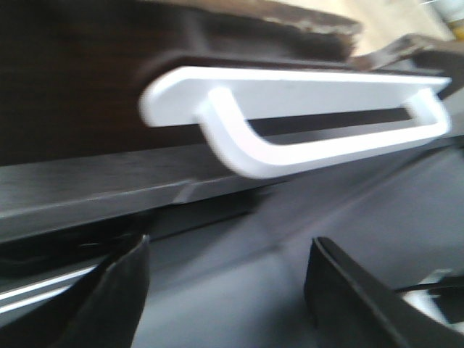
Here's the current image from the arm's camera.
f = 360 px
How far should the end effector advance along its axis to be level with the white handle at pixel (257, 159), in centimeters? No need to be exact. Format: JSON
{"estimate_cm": 1}
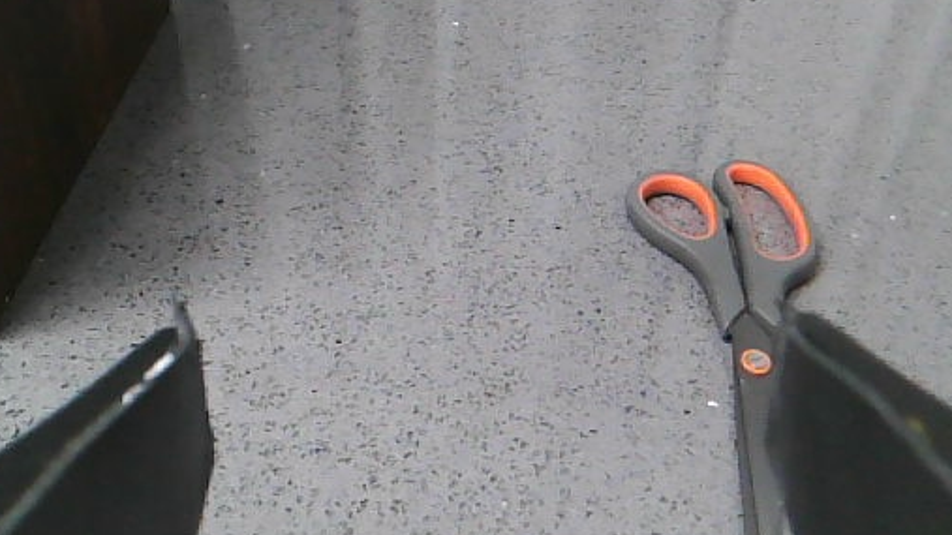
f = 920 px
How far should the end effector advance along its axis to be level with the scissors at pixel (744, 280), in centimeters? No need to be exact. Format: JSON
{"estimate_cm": 22}
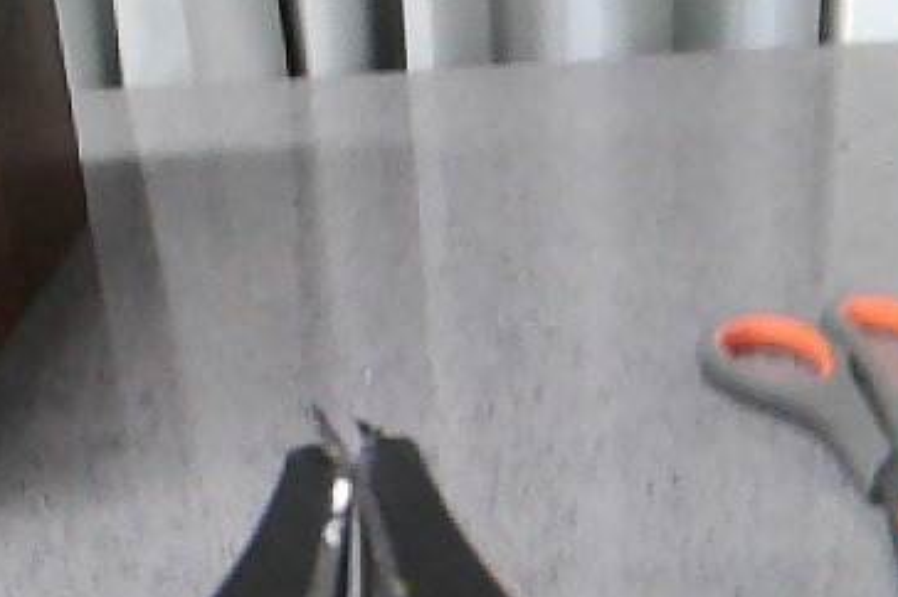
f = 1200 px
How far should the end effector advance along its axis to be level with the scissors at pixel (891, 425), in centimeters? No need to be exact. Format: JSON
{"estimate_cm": 19}
